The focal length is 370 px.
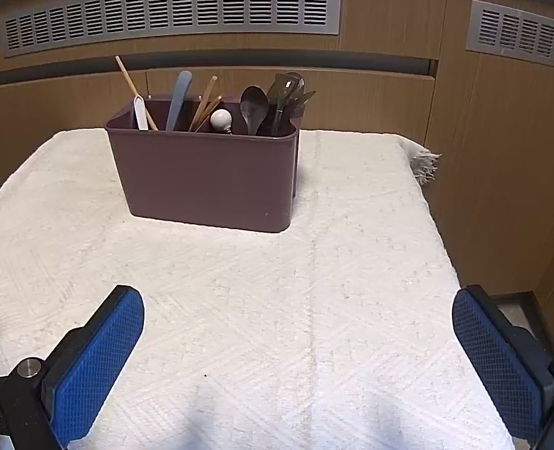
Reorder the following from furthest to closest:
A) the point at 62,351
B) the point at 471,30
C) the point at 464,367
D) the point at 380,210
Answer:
the point at 471,30 → the point at 380,210 → the point at 464,367 → the point at 62,351

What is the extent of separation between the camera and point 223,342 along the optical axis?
26.7cm

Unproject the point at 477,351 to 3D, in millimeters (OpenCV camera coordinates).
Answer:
(56, 38, 89)

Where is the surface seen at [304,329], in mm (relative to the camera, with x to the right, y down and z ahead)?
(21, 81, 275)

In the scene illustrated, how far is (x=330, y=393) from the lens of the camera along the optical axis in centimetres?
23.2

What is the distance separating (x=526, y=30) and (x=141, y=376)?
0.643 m

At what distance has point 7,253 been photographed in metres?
0.324

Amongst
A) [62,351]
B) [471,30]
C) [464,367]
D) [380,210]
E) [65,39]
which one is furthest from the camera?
[65,39]

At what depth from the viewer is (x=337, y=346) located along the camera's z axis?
0.262 meters

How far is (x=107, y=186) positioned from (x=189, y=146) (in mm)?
176

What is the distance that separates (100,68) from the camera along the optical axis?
19.94 inches

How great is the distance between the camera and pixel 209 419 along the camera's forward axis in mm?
217

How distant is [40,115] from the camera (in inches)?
21.91

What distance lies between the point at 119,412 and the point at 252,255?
0.185 m

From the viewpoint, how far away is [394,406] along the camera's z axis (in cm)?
22.0

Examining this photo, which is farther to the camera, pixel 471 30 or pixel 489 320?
pixel 471 30

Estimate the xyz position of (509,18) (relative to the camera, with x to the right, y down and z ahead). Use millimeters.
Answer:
(343, -296, 397)

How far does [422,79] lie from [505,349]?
49.7 cm

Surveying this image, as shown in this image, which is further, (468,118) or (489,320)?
(468,118)

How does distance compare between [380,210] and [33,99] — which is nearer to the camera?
[380,210]

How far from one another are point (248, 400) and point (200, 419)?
0.035m

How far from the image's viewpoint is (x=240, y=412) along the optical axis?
22.3 centimetres

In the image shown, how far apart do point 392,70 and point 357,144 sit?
0.123 metres
